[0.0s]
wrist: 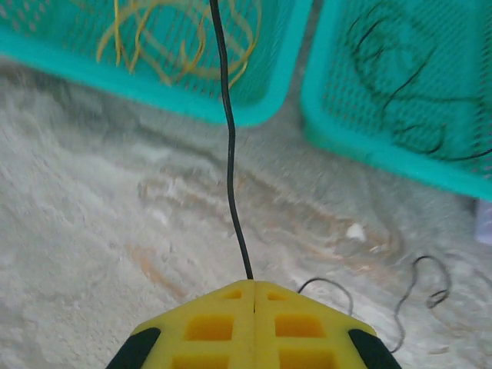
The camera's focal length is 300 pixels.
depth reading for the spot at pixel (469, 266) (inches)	13
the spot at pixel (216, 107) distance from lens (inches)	8
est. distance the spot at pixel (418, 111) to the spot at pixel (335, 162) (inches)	5
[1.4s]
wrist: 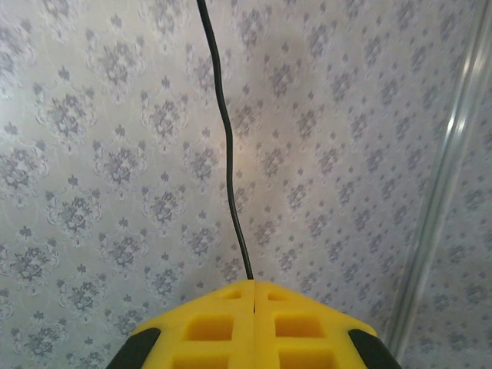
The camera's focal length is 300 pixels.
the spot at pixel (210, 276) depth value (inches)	20
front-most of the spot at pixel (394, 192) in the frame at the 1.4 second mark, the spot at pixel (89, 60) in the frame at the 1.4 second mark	spot at pixel (89, 60) in the frame at the 1.4 second mark
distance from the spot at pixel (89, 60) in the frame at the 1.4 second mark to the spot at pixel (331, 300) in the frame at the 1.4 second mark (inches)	25
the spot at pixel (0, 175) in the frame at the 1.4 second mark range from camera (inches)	14
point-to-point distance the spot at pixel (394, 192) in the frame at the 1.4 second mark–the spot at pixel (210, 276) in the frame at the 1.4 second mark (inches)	17
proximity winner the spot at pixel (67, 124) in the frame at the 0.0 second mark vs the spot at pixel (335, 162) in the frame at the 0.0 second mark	spot at pixel (67, 124) in the frame at the 0.0 second mark
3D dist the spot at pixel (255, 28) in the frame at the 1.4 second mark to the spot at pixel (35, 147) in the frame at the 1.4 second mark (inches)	13
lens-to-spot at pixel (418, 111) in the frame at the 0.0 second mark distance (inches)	14
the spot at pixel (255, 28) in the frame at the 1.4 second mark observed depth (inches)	17
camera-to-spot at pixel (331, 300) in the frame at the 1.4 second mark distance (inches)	27
